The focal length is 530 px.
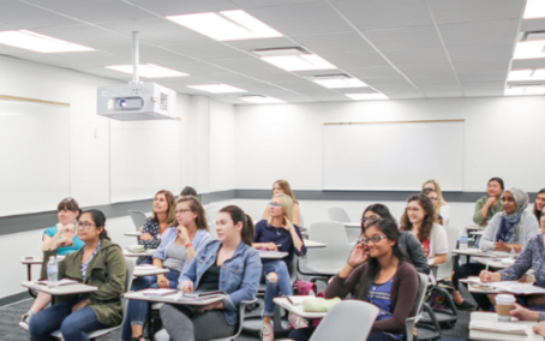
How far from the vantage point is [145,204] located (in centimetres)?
857

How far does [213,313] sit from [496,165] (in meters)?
7.69

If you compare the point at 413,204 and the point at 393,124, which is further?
the point at 393,124

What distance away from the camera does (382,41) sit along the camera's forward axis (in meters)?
5.27

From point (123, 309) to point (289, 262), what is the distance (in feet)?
6.82

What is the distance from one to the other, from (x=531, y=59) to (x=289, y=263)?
147 inches

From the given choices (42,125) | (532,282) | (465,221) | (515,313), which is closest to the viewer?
(515,313)

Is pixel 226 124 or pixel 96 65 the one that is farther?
pixel 226 124

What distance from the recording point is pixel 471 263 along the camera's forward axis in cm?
545

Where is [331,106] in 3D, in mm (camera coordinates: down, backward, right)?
(-1280, -10569, 1193)

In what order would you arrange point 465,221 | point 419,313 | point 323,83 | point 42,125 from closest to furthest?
point 419,313, point 42,125, point 323,83, point 465,221

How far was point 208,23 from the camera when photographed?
476 centimetres

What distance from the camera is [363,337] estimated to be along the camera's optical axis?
2.32 meters

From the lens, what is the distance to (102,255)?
3741 millimetres

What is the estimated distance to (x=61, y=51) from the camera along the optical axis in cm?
592

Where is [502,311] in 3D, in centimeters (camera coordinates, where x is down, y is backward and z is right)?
(73, -264, 119)

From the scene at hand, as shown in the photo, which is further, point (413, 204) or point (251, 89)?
point (251, 89)

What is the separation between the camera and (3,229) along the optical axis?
6.10 meters

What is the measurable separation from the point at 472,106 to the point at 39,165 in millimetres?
7287

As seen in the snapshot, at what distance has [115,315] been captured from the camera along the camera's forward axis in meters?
3.59

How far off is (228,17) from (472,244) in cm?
398

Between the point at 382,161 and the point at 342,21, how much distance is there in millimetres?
6017

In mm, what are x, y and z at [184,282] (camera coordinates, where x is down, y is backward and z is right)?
(767, -3608, -600)
